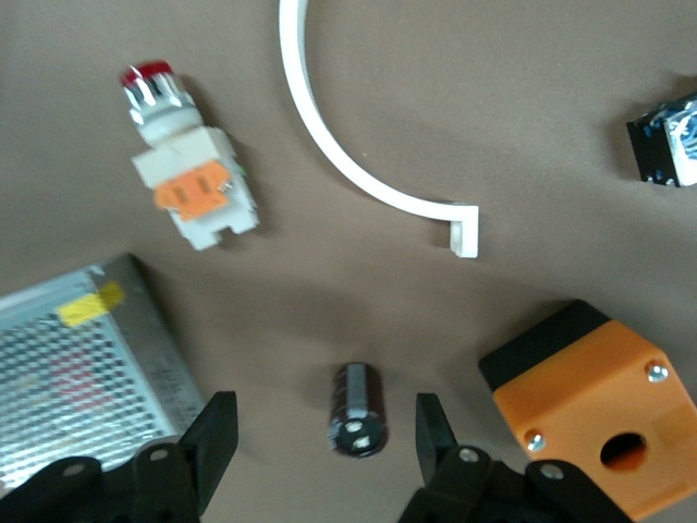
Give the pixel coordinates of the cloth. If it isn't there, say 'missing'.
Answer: missing
Find the capacitor and give the pixel. If it isn't there, say 'missing'.
Answer: x=359, y=409
